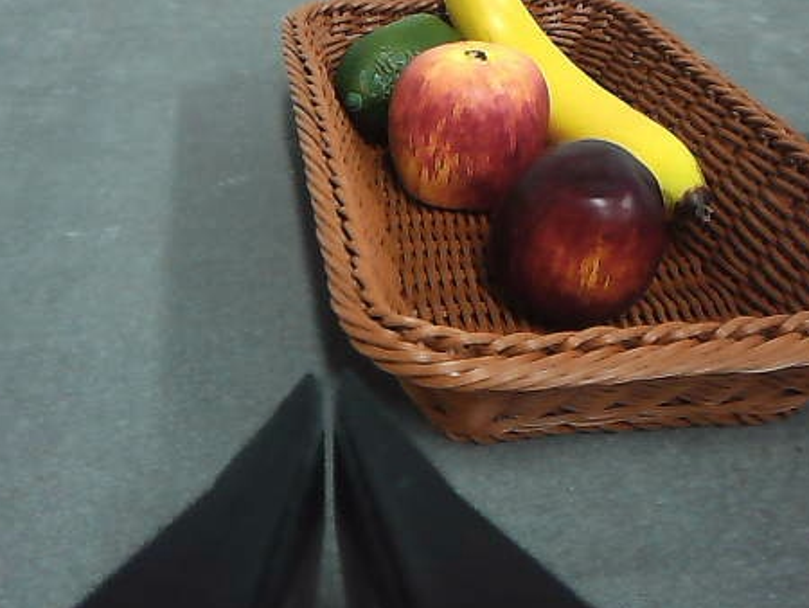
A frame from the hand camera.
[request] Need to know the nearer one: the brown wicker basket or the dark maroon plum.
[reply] brown wicker basket
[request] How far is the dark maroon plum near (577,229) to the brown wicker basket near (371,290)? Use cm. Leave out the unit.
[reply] 8.3
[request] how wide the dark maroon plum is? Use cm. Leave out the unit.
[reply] 5.4
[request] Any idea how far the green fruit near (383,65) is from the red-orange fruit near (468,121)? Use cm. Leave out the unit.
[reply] 7.8
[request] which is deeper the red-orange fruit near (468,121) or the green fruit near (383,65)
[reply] green fruit
